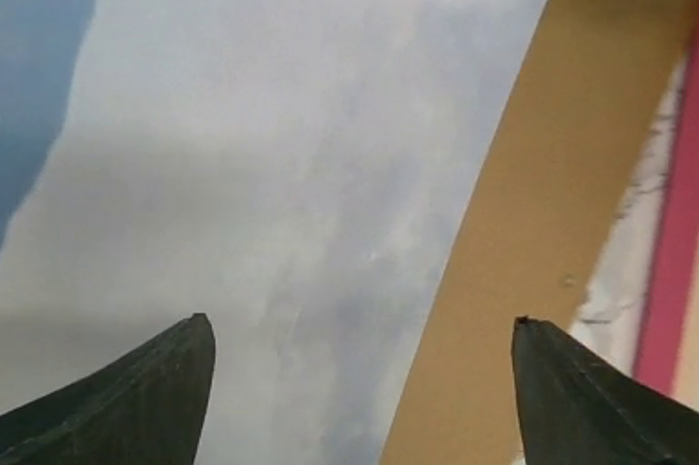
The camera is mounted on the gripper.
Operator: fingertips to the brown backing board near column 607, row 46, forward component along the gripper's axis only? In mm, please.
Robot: Estimated 153 millimetres.
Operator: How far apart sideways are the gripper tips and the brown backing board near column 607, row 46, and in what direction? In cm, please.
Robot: That's 8.7 centimetres to the right.
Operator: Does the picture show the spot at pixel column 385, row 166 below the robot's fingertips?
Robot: No.
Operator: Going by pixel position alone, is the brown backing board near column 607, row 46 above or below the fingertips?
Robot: In the image, the brown backing board near column 607, row 46 is above the fingertips.
